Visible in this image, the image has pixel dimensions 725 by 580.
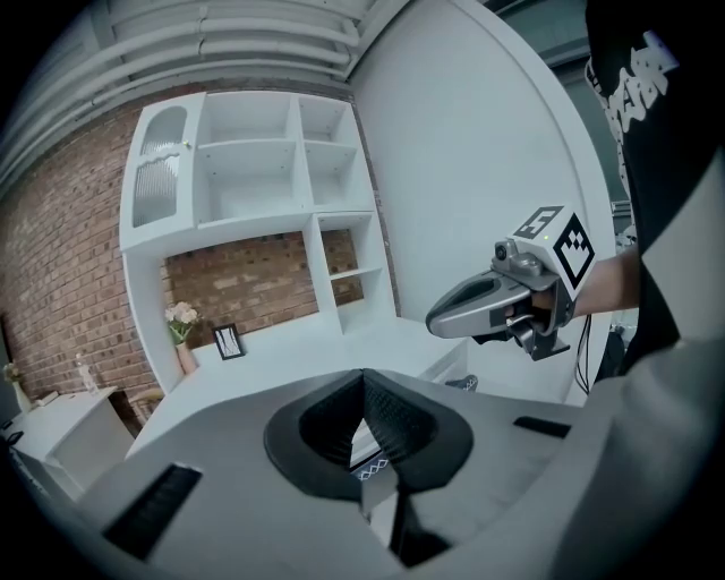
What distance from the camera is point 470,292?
189 millimetres

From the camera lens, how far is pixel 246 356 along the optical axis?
64.4 cm

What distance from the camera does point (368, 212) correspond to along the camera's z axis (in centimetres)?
73.5

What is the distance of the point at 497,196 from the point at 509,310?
710mm

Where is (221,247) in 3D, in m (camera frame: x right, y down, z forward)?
(-0.664, -0.192, 0.674)

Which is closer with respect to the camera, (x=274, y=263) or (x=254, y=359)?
(x=254, y=359)

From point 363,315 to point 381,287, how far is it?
0.619ft

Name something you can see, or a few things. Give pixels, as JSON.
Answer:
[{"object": "brick wall", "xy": [68, 262]}]

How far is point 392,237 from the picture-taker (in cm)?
113.1

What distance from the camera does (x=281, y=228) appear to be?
679 millimetres

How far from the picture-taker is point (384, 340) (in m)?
0.600

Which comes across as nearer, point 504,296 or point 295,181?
point 504,296

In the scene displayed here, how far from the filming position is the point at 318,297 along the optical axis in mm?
787

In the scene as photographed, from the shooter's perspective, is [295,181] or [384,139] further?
[384,139]

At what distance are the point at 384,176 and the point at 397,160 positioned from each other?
0.146 metres

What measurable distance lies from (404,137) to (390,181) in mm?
289

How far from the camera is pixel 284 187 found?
755 mm

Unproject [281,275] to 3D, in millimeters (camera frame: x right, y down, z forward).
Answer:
(-407, -61, 833)
